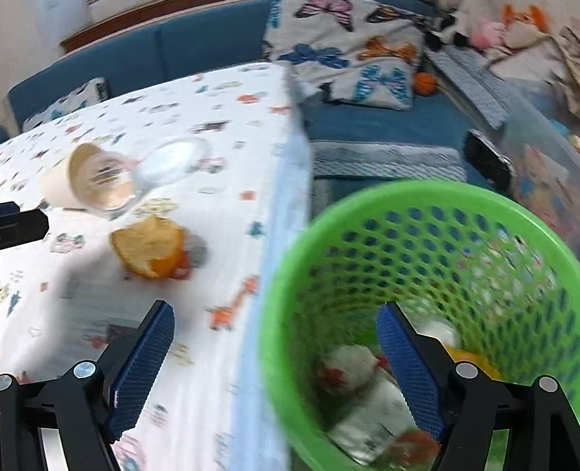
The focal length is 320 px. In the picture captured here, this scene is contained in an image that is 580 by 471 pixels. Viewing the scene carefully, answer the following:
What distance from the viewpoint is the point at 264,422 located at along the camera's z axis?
0.161 meters

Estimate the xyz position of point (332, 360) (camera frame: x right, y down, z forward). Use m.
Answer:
(0.043, 0.123, 0.294)

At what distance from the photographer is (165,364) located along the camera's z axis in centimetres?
19.0

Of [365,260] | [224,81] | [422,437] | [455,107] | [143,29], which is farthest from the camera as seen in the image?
[143,29]

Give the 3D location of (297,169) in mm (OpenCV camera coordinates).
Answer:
(8, -65, 311)

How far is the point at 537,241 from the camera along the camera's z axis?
22.1 cm

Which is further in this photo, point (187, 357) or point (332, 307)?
point (332, 307)

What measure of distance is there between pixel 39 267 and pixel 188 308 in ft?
0.654

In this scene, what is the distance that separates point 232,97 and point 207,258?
0.297 metres

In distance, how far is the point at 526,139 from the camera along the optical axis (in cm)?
50.9

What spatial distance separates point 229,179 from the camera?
305 millimetres

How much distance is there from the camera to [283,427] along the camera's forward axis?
5.93 inches

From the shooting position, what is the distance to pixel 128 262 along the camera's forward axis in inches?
8.95

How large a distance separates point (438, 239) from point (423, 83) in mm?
922

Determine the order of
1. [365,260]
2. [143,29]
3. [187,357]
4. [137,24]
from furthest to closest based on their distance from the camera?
[137,24] > [143,29] > [365,260] > [187,357]

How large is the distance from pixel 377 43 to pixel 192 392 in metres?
1.144

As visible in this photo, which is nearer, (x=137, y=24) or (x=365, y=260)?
(x=365, y=260)

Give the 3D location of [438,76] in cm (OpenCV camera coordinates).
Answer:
(57.0, -59.0, 99.1)

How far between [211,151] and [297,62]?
2.723 feet

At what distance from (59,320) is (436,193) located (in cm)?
35.5

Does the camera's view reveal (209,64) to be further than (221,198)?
Yes

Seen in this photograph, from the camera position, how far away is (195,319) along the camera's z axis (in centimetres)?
21.0

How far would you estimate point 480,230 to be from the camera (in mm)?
264
